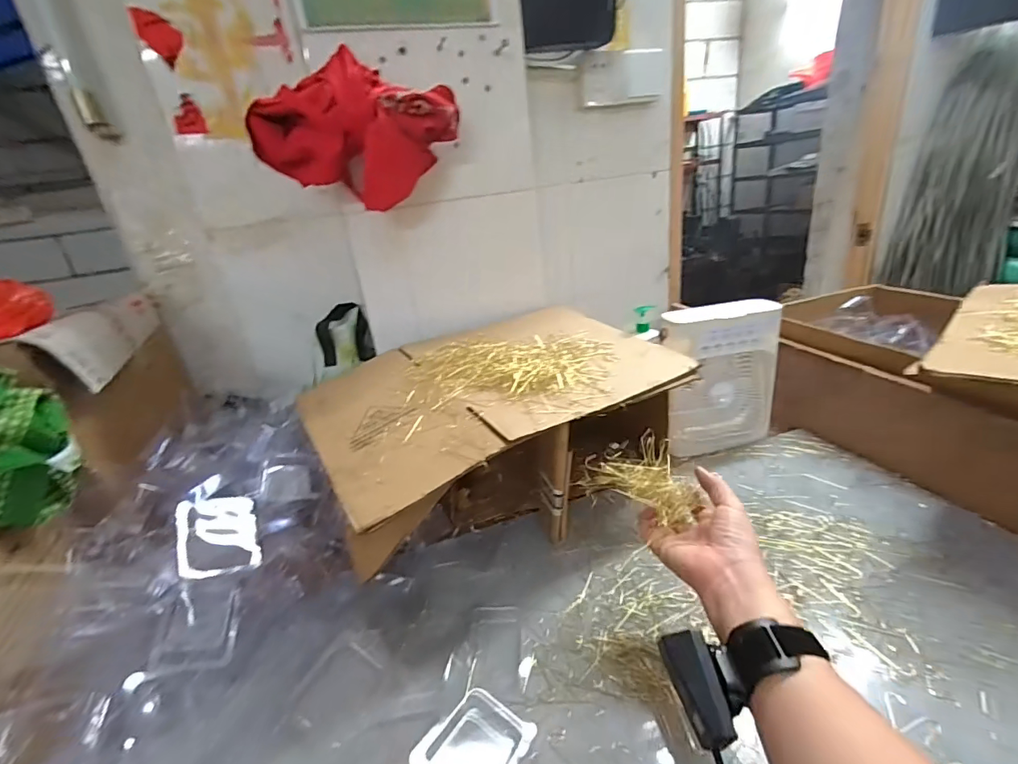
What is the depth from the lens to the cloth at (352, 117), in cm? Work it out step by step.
Opposite edges: (254, 100), (429, 171)
Actual size across the view ≈ 25.9 cm
Size in pixels = √((429 - 254)² + (171 - 100)²) = 189 px
Focal length ≈ 460 px
Distance from the camera = focal length × actual size / size in pixels = 460 × 25.9 / 189 = 63.0 cm
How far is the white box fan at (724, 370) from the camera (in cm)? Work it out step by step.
Opposite edges: (721, 303), (721, 451)
Actual size across the view ≈ 26.2 cm
Size in pixels = 451 - 303 = 148 px
Distance from the camera = focal length × actual size / size in pixels = 460 × 26.2 / 148 = 81.4 cm
